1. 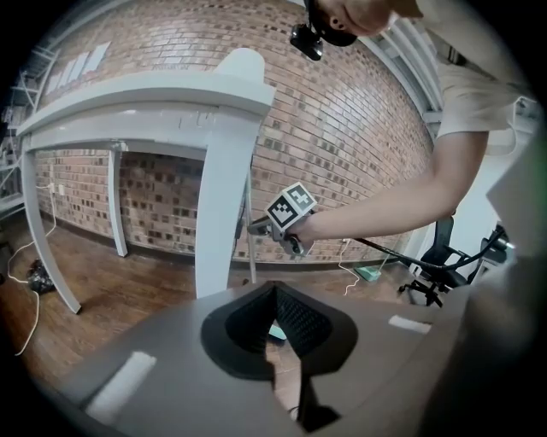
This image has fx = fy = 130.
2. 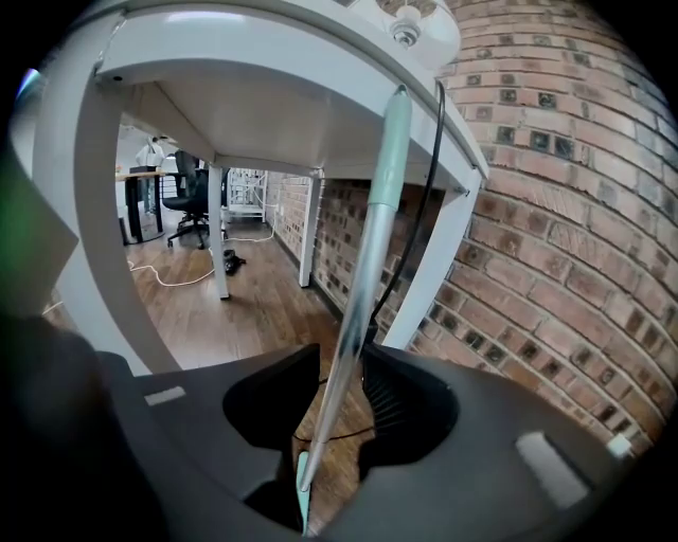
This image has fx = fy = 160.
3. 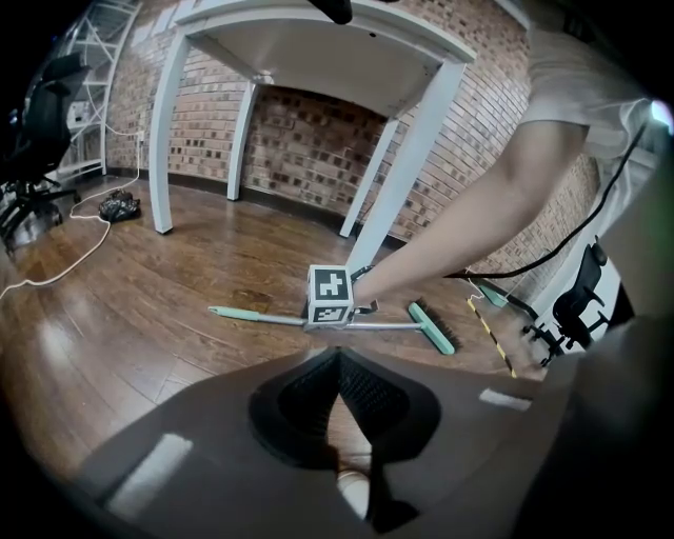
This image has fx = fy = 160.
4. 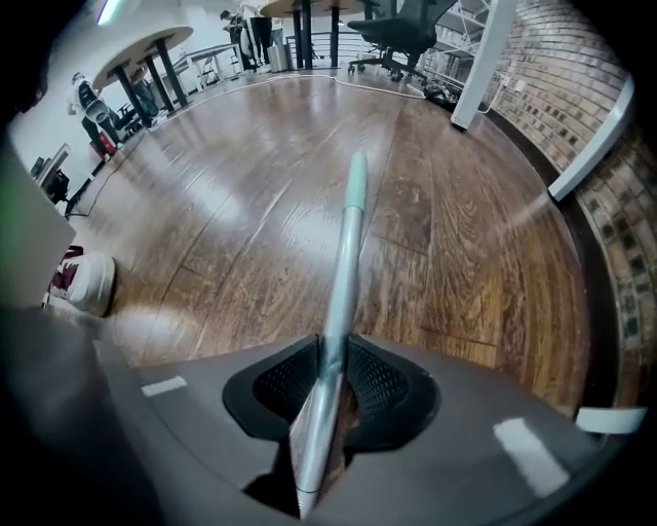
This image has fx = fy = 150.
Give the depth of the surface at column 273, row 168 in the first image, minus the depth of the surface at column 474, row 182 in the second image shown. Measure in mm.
495 millimetres
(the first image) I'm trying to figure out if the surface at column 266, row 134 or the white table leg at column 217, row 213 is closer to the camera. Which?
the white table leg at column 217, row 213
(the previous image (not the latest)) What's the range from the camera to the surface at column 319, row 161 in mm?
about 771 millimetres
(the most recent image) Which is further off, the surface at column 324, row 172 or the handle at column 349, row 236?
the surface at column 324, row 172
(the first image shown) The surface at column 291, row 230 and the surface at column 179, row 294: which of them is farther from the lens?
the surface at column 179, row 294
